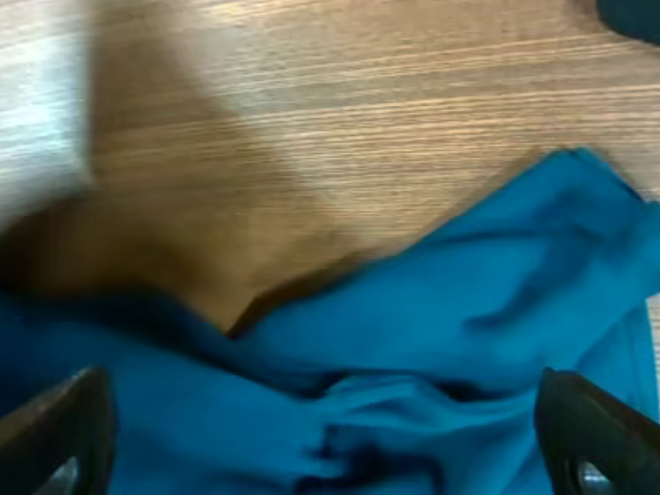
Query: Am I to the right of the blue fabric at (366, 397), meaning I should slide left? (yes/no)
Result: no
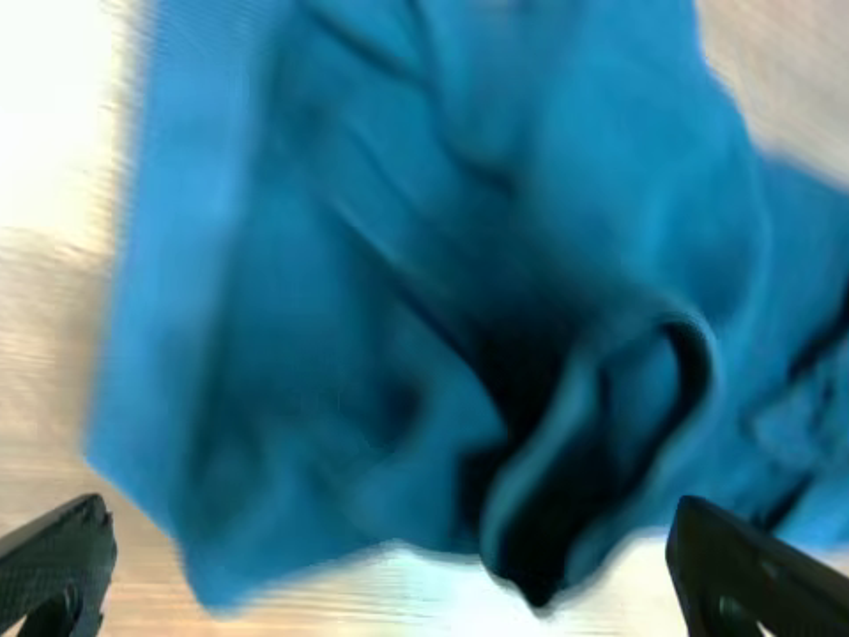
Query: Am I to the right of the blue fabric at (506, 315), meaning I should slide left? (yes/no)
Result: no
